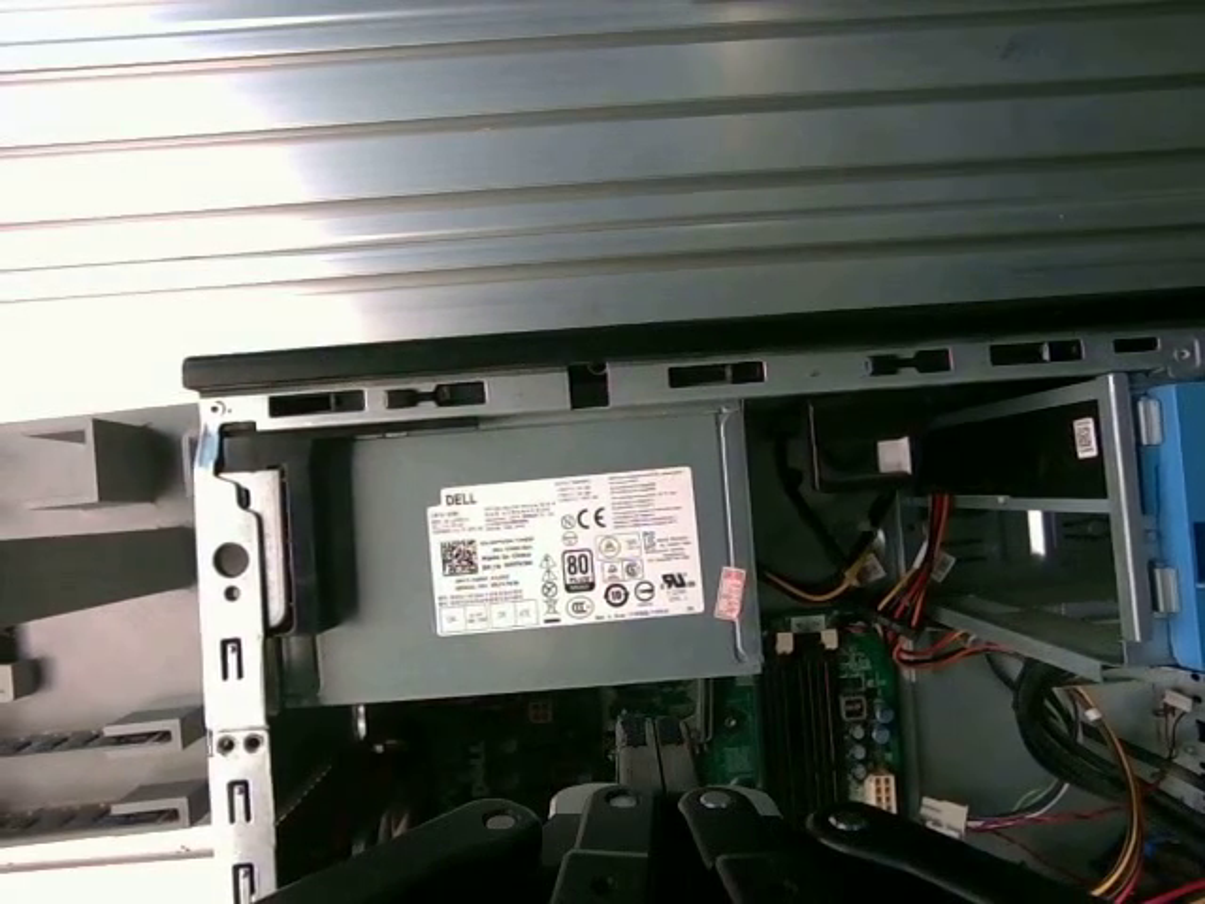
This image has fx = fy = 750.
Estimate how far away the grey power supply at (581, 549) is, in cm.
21.8
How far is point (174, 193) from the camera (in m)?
0.380
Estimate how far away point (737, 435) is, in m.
0.218
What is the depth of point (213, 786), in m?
0.198
